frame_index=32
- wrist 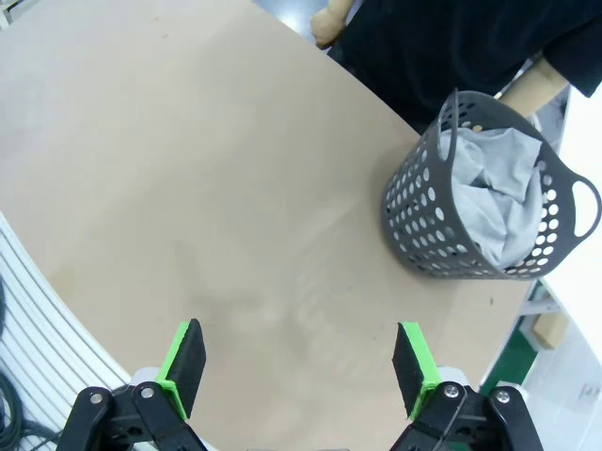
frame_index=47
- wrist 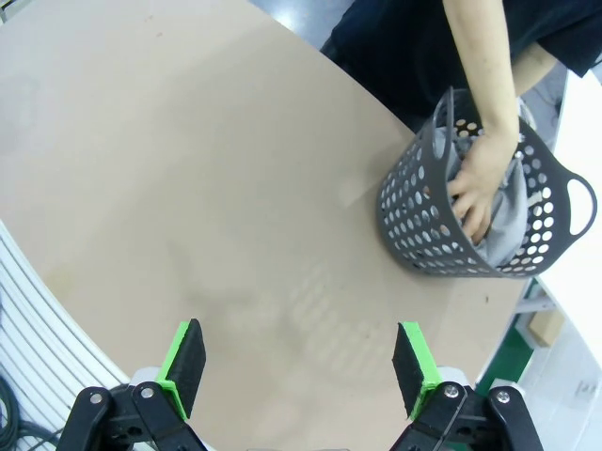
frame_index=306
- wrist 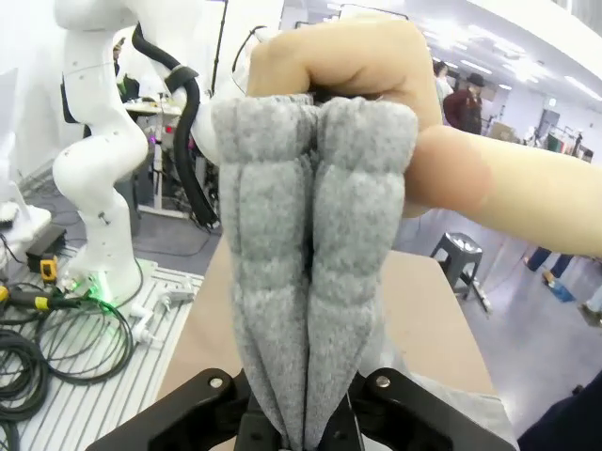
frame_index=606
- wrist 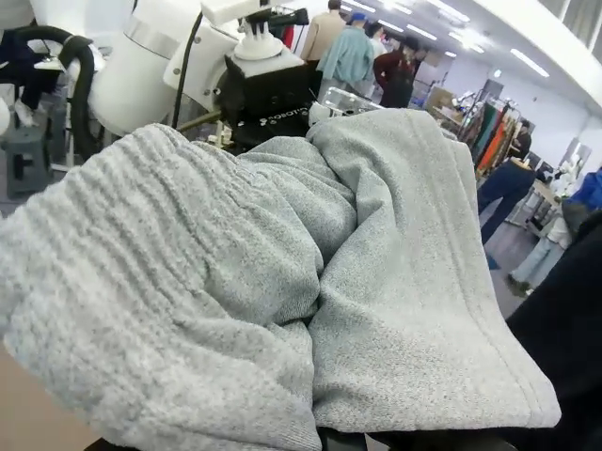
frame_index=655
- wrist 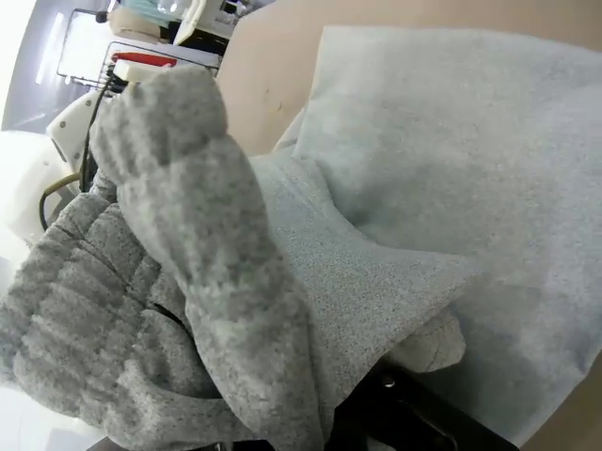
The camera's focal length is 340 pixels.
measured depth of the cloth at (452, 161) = 19.6cm
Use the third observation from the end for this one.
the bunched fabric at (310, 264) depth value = 7.2cm
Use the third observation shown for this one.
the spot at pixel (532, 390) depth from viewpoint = 153.2cm
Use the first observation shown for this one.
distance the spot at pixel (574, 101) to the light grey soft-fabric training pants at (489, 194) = 81.3cm
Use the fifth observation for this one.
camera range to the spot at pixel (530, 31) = 14.8cm
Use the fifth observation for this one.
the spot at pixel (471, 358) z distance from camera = 16.7cm
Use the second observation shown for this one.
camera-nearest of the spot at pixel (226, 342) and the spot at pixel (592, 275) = the spot at pixel (226, 342)
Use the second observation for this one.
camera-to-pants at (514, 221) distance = 41.7cm
